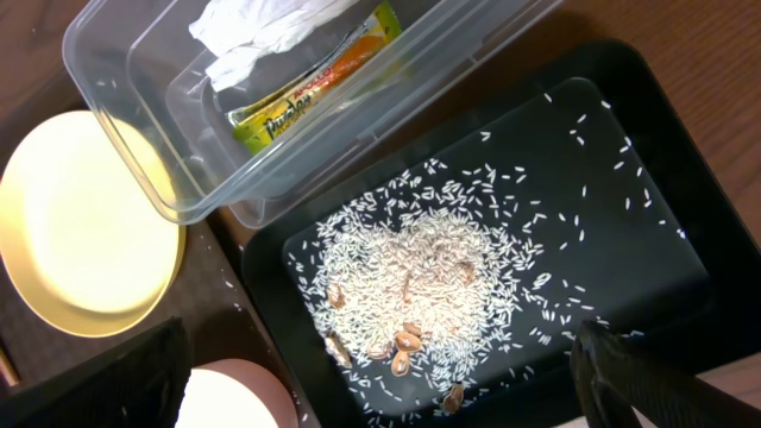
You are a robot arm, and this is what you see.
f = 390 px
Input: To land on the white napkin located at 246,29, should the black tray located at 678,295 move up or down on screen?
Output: up
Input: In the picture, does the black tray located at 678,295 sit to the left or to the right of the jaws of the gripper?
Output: right
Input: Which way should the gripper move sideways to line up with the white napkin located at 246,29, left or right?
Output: left
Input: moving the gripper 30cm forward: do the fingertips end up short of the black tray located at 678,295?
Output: no
